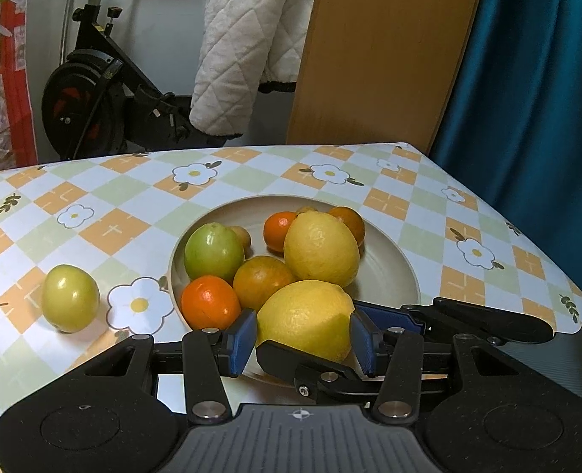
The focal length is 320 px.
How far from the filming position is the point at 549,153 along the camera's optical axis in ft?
1.339

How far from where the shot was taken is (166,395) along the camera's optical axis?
0.551 feet

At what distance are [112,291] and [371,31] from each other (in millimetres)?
587

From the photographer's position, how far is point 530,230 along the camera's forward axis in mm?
464

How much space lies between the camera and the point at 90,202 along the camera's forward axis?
29.9 centimetres

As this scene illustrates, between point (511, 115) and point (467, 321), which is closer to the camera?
point (467, 321)

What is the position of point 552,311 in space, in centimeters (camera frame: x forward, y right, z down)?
(27.4, 31.1, 8.8)

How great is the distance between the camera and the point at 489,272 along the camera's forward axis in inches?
12.31

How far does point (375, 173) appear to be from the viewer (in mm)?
453

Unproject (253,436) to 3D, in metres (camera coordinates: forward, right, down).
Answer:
(0.050, -0.007, 0.037)

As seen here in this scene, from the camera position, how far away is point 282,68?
0.714 m

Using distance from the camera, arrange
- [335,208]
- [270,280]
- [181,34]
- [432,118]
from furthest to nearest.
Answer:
[181,34] > [432,118] > [335,208] > [270,280]

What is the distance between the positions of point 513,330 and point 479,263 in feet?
0.680

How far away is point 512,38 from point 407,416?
26.90 inches

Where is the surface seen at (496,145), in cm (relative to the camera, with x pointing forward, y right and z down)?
(51.8, 40.8, -18.4)

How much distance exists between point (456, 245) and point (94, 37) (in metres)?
1.208

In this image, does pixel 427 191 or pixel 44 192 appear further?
pixel 427 191

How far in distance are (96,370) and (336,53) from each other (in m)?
0.621

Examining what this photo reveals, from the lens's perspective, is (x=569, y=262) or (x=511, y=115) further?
(x=511, y=115)

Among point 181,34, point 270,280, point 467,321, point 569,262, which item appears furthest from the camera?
point 181,34

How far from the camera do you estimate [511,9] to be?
14.91 inches

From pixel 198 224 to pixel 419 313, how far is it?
7.36 inches

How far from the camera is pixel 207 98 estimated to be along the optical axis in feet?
2.325
